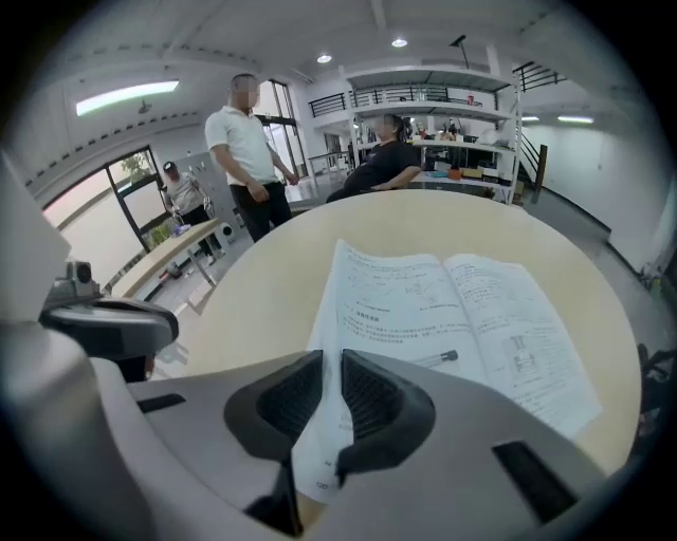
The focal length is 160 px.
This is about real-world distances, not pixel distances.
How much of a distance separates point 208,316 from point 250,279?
11.1 centimetres

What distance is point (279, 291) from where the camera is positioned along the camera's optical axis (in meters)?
0.269

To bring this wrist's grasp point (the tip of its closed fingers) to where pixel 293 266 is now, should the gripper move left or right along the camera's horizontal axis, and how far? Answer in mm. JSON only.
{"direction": "left", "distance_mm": 78}

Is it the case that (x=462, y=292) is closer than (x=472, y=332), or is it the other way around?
(x=472, y=332)

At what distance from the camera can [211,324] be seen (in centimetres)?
23.3

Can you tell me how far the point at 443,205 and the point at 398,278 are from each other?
417 mm

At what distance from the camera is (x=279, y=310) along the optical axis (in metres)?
0.235

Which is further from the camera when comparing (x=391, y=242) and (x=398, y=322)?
(x=391, y=242)

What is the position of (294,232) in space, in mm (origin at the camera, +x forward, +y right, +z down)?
(451, -119, -121)

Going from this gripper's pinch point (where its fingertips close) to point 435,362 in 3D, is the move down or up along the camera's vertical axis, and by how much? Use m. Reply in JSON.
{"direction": "down", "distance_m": 0.037}

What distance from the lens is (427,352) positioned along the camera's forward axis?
0.132 meters

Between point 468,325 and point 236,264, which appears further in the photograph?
point 236,264

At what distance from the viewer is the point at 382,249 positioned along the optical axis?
303mm

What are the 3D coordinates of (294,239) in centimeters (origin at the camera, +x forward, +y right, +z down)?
(42.0, -11.1, -9.5)

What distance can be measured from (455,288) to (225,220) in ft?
13.071

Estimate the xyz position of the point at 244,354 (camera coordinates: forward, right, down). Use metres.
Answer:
(0.184, -0.121, 0.108)

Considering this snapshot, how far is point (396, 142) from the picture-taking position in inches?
41.92

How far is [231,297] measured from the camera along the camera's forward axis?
0.281 m

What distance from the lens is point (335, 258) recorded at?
0.303m

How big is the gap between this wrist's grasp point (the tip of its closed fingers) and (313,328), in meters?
0.097

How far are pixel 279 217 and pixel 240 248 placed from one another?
5.777 feet

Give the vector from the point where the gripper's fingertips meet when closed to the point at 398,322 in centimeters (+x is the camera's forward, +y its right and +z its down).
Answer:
(4.6, 7.1, -0.4)

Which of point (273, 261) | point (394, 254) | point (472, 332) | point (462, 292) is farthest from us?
point (273, 261)

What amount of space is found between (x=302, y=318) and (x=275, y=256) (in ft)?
0.684

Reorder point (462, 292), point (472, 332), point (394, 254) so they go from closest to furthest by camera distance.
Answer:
point (472, 332) → point (462, 292) → point (394, 254)

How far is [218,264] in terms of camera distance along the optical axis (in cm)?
219.3

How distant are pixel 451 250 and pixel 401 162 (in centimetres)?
119.5
